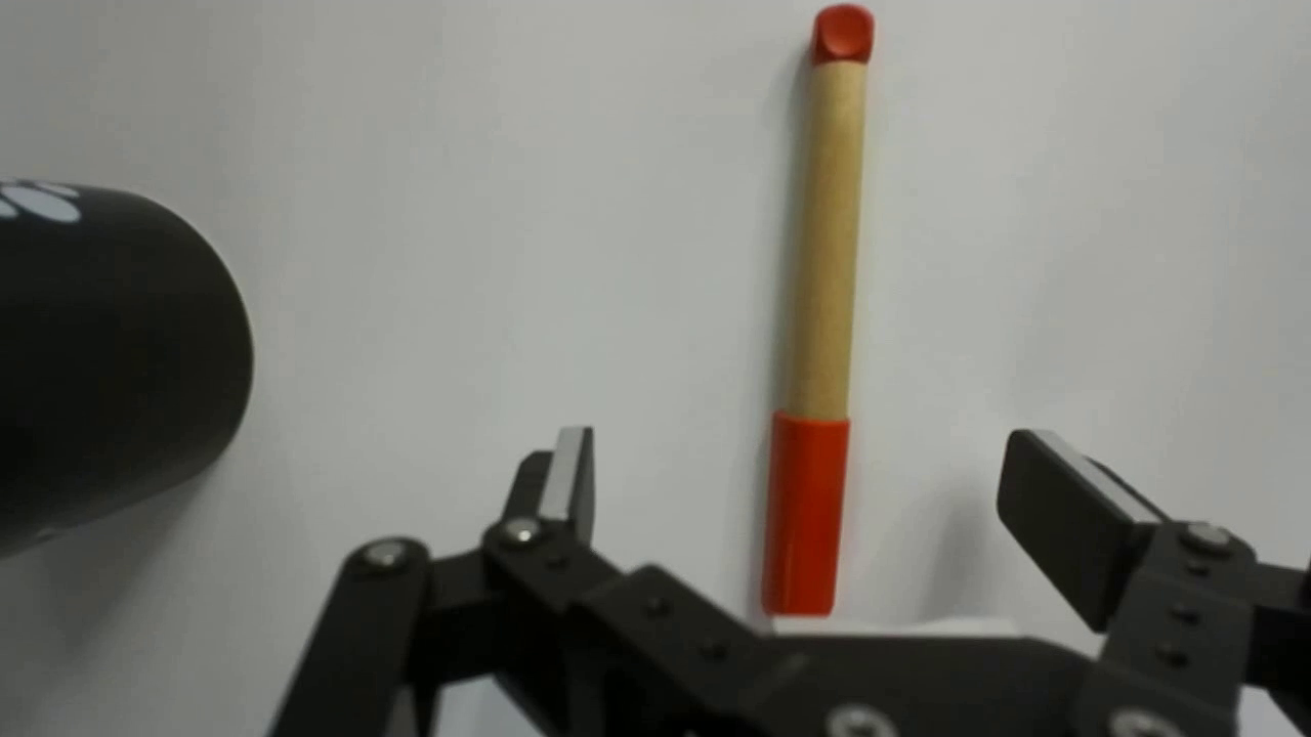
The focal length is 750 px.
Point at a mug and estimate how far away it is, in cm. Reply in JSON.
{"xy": [114, 359], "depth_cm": 16.2}
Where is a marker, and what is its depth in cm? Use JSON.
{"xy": [833, 246], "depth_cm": 17.1}
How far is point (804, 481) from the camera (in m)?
0.174
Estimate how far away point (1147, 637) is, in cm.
8.8
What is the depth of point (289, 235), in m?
0.204
